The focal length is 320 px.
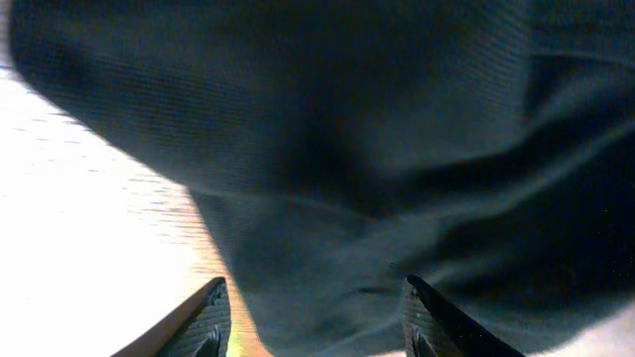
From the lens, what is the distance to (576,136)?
0.303 feet

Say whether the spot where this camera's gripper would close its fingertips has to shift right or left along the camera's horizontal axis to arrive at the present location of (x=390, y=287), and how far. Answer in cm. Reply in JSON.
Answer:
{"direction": "right", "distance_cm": 2.9}

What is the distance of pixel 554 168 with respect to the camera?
9.7cm

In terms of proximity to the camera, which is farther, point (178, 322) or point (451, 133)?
point (451, 133)

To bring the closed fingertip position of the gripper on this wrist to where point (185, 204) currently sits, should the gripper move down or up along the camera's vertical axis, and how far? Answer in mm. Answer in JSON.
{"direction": "up", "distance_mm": 26}

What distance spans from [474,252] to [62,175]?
13.4 centimetres

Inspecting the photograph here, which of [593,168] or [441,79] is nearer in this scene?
[441,79]

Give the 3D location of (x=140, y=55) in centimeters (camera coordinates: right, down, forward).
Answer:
(-4.0, -2.8, 7.1)

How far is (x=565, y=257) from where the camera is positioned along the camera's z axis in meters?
0.117

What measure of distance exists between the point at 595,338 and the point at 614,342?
0.011 meters

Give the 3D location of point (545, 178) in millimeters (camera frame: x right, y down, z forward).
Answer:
(70, 0, 99)

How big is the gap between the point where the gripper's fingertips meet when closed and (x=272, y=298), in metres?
0.035

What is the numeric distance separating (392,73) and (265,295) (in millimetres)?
91

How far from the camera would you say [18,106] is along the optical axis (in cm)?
7.6

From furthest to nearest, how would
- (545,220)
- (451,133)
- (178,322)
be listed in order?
(545,220) → (451,133) → (178,322)

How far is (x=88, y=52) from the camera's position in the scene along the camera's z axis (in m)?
0.070

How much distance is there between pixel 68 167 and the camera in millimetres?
86

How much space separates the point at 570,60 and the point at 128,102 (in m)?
0.109

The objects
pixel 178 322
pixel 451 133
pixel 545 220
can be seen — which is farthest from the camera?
pixel 545 220

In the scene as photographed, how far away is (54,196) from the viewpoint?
0.300 ft

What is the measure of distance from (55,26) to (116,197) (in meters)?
0.046

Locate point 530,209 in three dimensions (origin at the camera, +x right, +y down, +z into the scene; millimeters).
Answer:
(72, 10, 108)

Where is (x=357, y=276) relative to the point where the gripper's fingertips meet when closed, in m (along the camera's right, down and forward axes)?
(0.016, 0.002, 0.025)

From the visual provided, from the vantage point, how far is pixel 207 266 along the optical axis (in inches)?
4.42

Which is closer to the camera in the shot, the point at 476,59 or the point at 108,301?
the point at 476,59

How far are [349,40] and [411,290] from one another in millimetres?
65

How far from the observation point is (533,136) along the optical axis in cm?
9.3
